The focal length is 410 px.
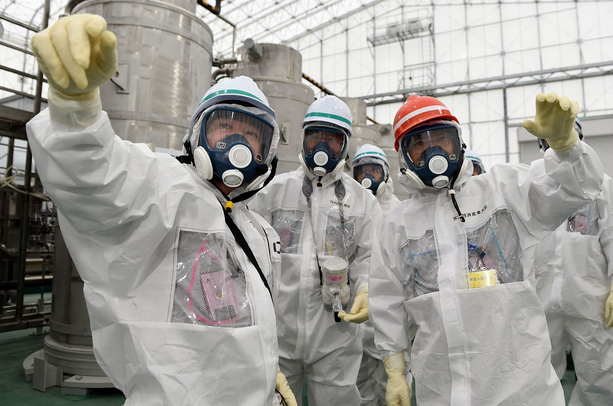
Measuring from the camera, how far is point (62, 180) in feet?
3.19

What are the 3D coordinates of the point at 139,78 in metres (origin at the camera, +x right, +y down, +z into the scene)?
(-1.29, -0.96, 3.18)

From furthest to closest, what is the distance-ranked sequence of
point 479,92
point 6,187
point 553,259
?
point 479,92
point 6,187
point 553,259

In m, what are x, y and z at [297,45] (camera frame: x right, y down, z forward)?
(-0.35, -6.46, 16.80)

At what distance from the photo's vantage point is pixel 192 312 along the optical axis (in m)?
1.23

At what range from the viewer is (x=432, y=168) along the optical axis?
1.77 meters

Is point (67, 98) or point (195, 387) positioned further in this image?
point (195, 387)

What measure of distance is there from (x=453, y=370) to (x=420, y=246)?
1.68 ft

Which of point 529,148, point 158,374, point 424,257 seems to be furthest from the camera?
point 529,148

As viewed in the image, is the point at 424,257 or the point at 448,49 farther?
the point at 448,49

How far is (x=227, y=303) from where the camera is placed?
127 cm

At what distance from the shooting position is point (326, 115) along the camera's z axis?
8.42 ft

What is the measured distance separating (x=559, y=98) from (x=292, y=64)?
392cm

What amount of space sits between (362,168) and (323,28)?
13.4m

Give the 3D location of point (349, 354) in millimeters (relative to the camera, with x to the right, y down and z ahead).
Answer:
(247, 871, 2371)

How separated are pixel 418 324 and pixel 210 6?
12.3 ft

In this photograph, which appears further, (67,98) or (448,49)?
(448,49)

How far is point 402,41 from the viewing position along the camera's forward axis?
1473 centimetres

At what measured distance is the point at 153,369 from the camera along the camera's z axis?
44.6 inches

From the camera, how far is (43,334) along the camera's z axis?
4.84 metres

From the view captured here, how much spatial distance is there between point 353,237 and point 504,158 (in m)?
11.9

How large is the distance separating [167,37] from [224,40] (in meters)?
15.5

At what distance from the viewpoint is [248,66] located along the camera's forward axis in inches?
192
